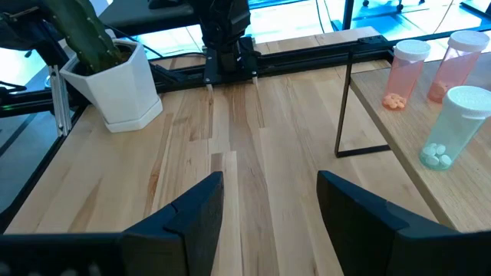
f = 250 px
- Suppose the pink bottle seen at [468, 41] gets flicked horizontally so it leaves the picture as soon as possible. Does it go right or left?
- Right
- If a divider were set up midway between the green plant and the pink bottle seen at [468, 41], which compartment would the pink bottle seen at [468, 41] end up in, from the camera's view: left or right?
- Right
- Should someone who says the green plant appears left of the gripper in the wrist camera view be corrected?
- No
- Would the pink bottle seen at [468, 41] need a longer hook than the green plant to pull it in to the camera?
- No
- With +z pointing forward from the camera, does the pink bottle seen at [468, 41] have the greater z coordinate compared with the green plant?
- No
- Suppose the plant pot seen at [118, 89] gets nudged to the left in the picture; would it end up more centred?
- No
